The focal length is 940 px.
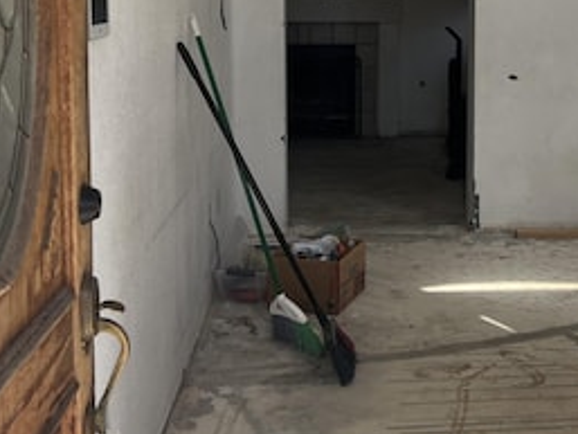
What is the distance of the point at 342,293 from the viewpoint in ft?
13.6

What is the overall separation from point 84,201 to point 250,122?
151 inches

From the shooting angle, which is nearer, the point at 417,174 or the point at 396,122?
the point at 417,174

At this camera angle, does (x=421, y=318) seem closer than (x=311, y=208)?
Yes

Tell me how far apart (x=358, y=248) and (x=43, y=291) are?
311 cm

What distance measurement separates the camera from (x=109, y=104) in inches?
87.9

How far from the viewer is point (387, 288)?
4.49 meters

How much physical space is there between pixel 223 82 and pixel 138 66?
230 cm

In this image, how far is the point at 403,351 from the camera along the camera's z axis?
3.72 m

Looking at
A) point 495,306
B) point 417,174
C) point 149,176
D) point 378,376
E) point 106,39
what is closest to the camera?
point 106,39

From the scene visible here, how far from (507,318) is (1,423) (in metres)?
3.17

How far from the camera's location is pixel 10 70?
4.10ft

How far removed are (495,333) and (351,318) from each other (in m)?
0.62

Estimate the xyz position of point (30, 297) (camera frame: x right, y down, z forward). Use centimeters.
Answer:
(-32, 10, 126)

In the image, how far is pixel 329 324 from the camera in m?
3.54

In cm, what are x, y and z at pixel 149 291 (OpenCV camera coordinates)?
(-38, 20, 277)

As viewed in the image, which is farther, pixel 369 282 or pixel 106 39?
pixel 369 282

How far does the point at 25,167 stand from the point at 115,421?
1.25m

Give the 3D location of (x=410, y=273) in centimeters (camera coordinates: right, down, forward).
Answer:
(61, 28, 472)

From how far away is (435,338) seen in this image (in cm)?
384

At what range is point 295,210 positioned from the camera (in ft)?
20.1

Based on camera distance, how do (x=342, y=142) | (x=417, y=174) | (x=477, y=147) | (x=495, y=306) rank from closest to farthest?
(x=495, y=306)
(x=477, y=147)
(x=417, y=174)
(x=342, y=142)

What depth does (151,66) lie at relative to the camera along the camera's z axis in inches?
108
